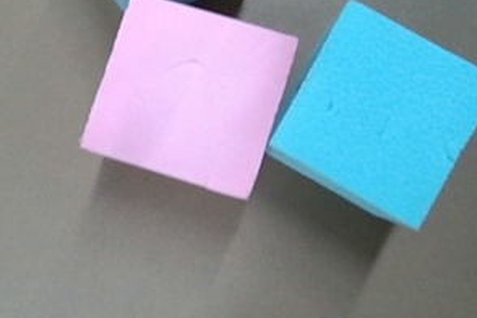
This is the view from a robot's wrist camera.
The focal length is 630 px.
1. Could you estimate how far the pink block at (192,86) is from the camera?
22.3 centimeters from the camera.
2. Does the width of the pink block at (192,86) exceed 3 centimeters?
Yes.
3. Would the sky-blue block at (380,122) go between two walls 3 centimeters apart?
No.
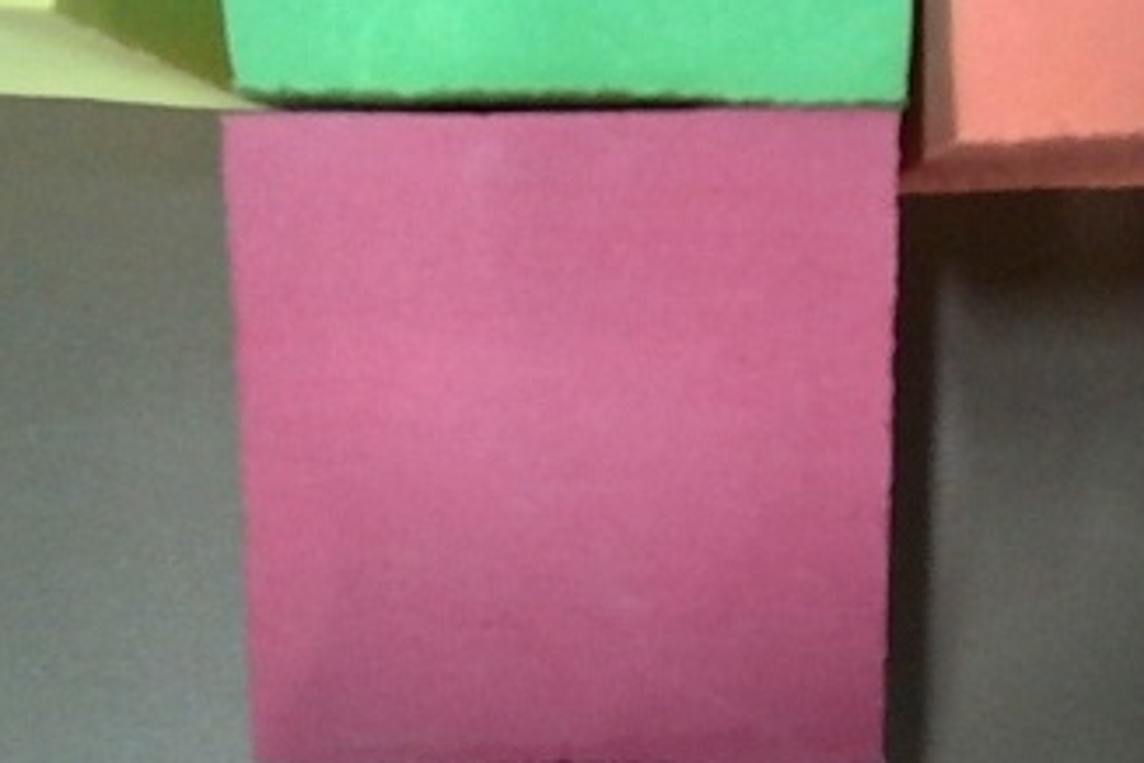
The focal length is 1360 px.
4. Could you estimate how far the pink block at (565,351) is from the camera?
11.8 centimeters from the camera.
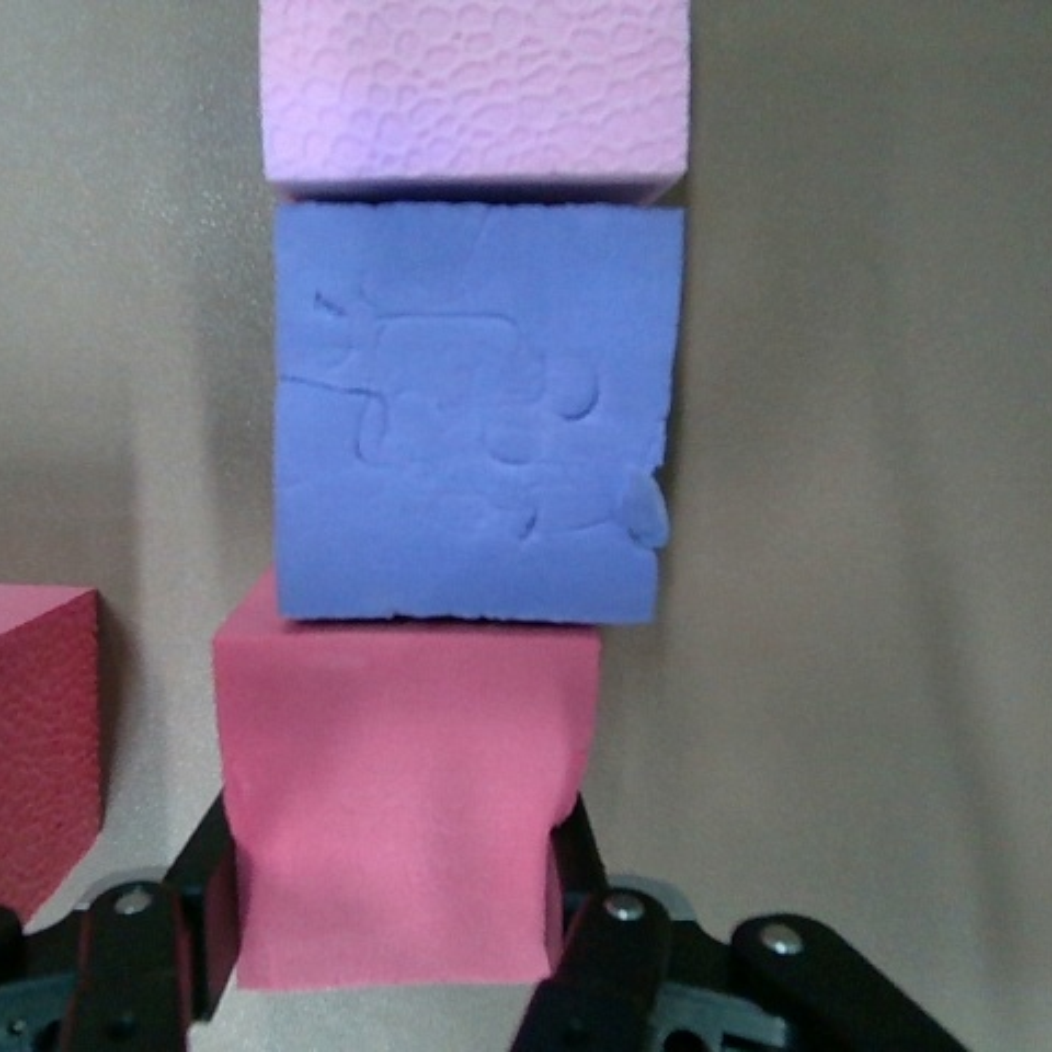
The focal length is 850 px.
5. Could you estimate how far the light pink block at (406,757) is from the camera?
13.0 centimeters from the camera.
